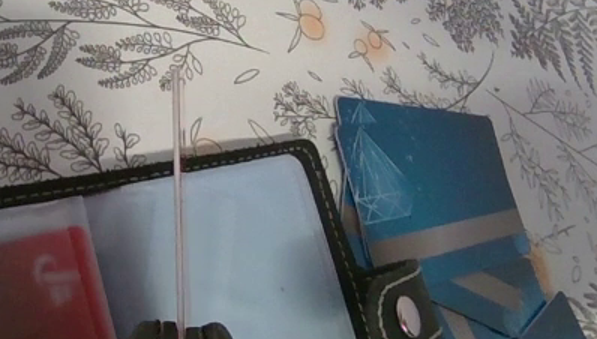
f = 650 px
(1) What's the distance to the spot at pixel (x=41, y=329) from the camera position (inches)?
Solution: 4.8 in
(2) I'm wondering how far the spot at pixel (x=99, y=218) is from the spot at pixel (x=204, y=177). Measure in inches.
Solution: 1.2 in
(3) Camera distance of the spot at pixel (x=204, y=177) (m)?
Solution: 0.159 m
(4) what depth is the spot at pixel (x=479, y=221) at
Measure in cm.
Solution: 24.6 cm
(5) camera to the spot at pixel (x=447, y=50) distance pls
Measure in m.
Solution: 0.265 m
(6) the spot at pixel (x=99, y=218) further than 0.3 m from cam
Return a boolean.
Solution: false
